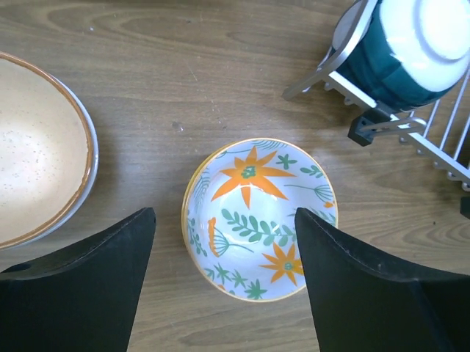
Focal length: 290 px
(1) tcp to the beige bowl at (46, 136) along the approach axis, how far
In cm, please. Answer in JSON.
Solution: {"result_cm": 7.7}
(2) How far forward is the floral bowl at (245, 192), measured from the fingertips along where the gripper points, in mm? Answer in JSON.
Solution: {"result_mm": 72}
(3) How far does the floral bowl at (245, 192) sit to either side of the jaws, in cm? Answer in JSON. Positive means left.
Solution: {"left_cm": -1.4}
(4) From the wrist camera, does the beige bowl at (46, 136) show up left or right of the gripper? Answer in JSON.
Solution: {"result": "left"}
